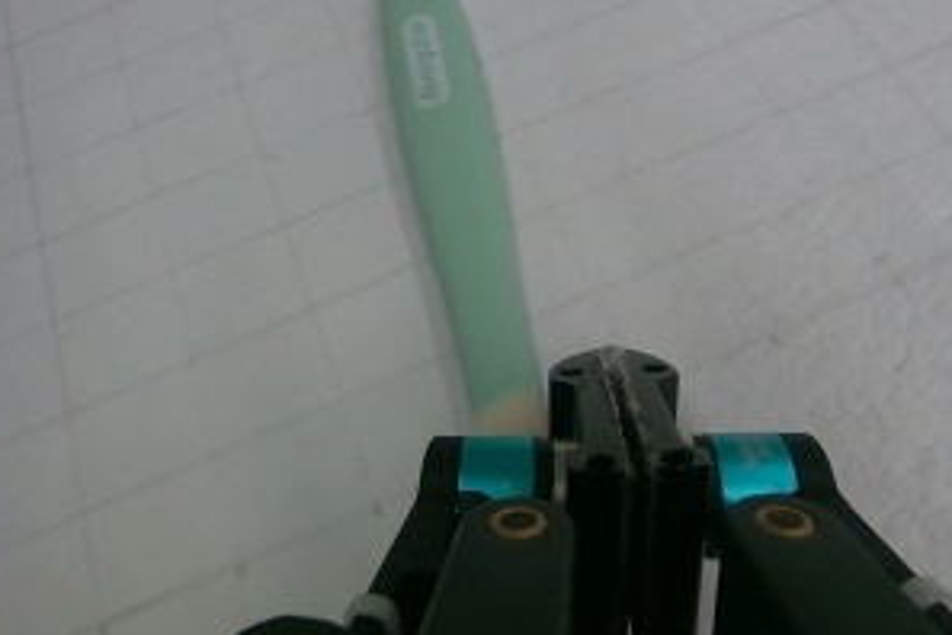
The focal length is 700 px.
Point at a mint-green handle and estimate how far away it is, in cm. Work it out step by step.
Location: (443, 113)
Edges: (420, 210), (505, 190)
Size in pixels = √((505 − 420)² + (210 − 190)²) = 87 px
Real size ≈ 1.6 cm
Distance from the camera = focal length × real size / size in pixels = 700 × 1.6 / 87 = 12.9 cm
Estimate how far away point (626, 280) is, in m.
0.123
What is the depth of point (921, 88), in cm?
13.1
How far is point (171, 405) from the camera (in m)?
0.124
